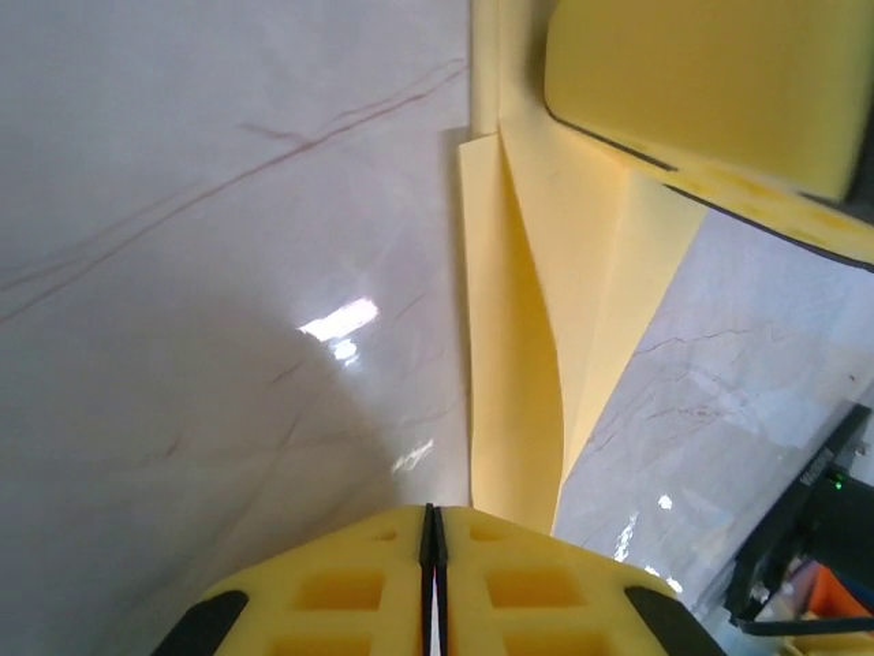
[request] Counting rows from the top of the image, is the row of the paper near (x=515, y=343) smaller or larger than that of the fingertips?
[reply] Smaller.
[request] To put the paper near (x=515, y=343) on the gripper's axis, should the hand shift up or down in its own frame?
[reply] Up.
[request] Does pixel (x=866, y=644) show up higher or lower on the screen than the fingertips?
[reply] Lower.
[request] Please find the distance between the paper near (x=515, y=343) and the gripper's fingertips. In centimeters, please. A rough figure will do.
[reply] 4 centimeters.
